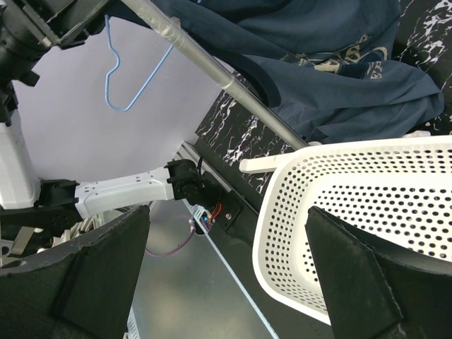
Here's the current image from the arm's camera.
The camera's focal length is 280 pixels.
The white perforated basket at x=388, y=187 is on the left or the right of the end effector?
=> Right.
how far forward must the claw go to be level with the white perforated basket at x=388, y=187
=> 6.7 inches.
